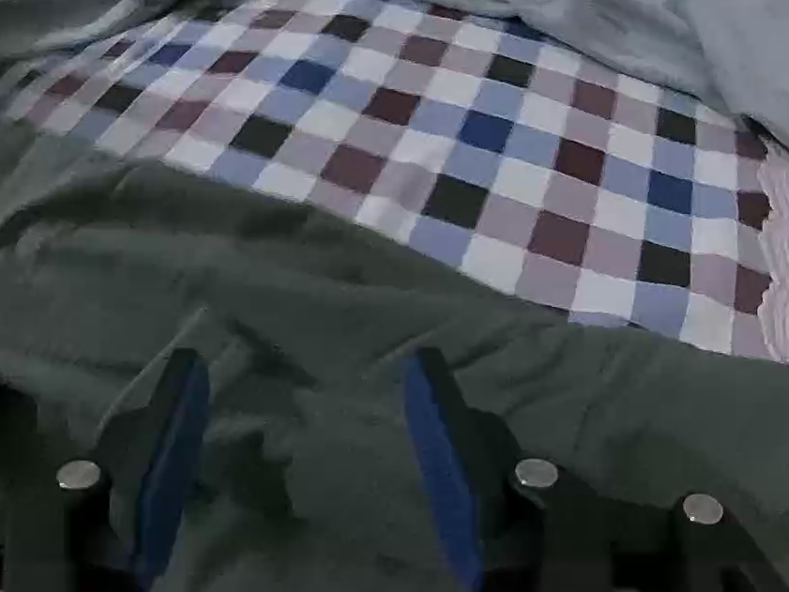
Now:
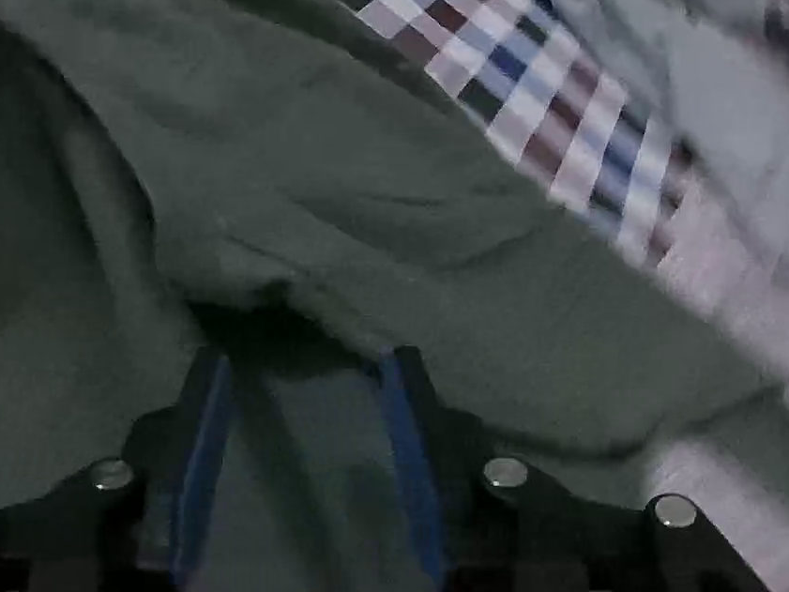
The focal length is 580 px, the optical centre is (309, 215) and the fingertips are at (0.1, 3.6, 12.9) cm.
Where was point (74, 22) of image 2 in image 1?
out of view
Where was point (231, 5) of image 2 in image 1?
[93, 232]
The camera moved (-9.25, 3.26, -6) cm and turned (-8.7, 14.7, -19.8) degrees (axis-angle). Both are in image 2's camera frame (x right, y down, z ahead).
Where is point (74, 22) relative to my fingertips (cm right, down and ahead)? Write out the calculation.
Match in image 1: out of view, so can't triangulate
Depth ≈ 21.1 cm
Right of the camera ≈ -9.5 cm
Down from the camera ≈ -7.8 cm
From the fingertips = (right, down, depth) - fingertips = (-9.5, -7.8, 21.1) - (0.1, 3.6, 12.9) = (-9.6, -11.4, 8.2) cm
If I closed now, would that point be between the fingertips? no
